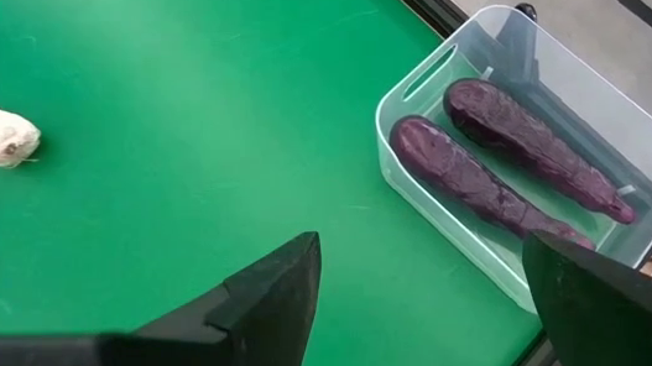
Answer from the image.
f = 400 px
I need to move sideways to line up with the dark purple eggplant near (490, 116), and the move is 7 centimeters to the right.
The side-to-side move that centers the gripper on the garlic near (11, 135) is 26 centimeters to the left.
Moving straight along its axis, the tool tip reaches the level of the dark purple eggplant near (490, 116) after 20 centimeters.
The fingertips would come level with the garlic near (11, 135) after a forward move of 17 centimeters.
